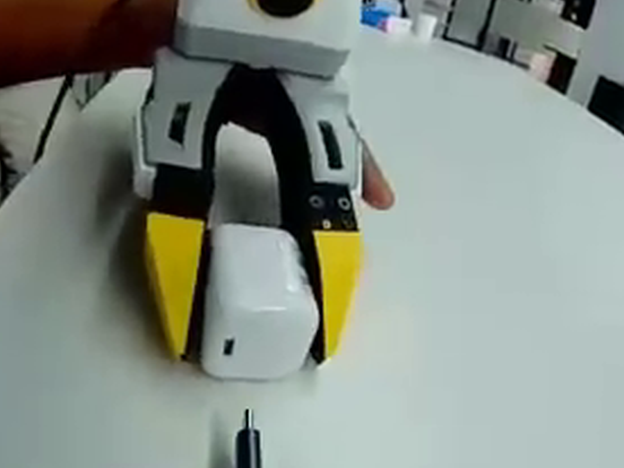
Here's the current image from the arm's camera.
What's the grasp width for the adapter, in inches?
1.5 inches
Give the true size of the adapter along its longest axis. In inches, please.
2.2 inches
